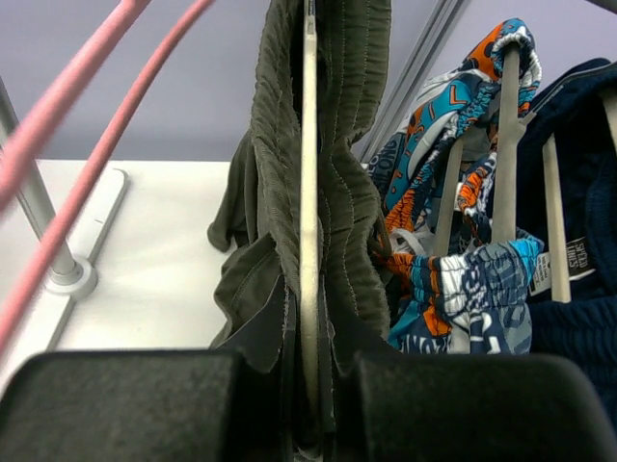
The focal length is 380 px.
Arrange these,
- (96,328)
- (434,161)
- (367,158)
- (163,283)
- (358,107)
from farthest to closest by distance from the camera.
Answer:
(367,158), (163,283), (96,328), (434,161), (358,107)

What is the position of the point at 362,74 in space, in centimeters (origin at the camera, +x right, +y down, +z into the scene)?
(2.6, -8.3, 19.3)

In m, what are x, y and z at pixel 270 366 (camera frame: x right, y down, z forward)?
(-0.007, 0.022, 0.065)

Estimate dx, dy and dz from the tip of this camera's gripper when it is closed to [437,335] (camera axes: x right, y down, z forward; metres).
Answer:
(0.061, 0.028, 0.029)

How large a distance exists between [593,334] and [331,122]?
0.161 meters

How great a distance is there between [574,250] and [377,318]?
18.9cm

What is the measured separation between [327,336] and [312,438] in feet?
0.091

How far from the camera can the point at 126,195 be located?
1.938 feet

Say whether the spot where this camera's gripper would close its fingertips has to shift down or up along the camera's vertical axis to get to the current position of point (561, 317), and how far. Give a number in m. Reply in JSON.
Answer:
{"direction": "down", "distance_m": 0.022}

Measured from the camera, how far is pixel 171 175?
0.634 m

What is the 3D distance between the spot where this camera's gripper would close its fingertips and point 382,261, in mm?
105

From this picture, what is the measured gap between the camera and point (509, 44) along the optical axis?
27.0 cm

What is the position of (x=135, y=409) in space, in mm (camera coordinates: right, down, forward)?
(-15, 14, 31)

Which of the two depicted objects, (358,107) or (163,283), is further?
(163,283)

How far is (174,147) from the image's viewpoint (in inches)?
27.01

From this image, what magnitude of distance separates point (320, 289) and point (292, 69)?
0.342 ft

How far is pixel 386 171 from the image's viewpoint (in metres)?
0.372

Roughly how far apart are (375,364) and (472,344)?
12.8 cm

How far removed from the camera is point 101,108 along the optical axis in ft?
1.909

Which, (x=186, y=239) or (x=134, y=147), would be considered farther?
(x=134, y=147)

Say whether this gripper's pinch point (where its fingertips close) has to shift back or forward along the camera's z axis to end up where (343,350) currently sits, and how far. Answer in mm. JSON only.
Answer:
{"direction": "back", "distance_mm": 72}

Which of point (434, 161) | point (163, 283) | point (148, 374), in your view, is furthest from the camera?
point (163, 283)

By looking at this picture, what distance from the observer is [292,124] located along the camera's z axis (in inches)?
6.13

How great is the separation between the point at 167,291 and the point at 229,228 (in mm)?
123

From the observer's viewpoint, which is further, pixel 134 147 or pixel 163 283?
pixel 134 147

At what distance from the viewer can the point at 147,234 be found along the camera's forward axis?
564 mm

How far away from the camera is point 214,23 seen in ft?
1.660
